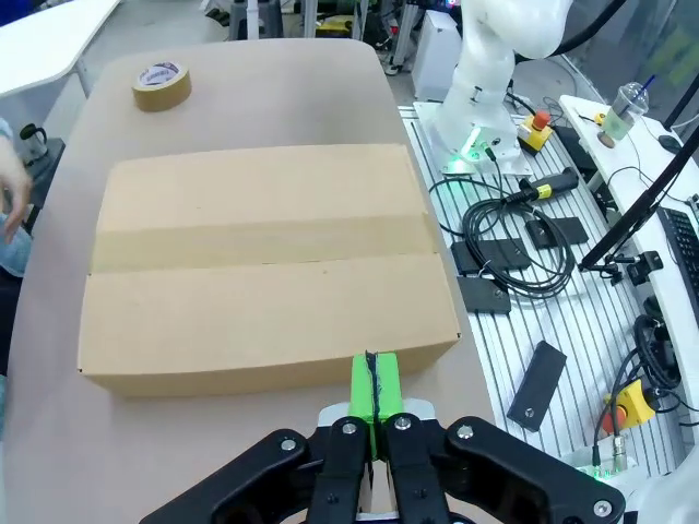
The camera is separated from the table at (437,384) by 42 cm.
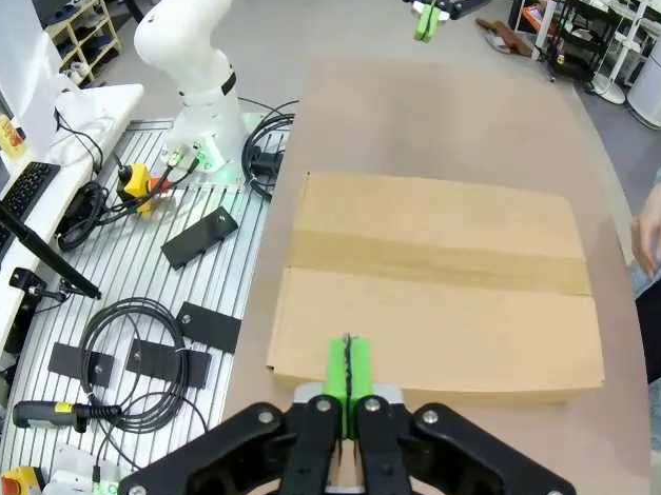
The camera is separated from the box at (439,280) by 38 cm.
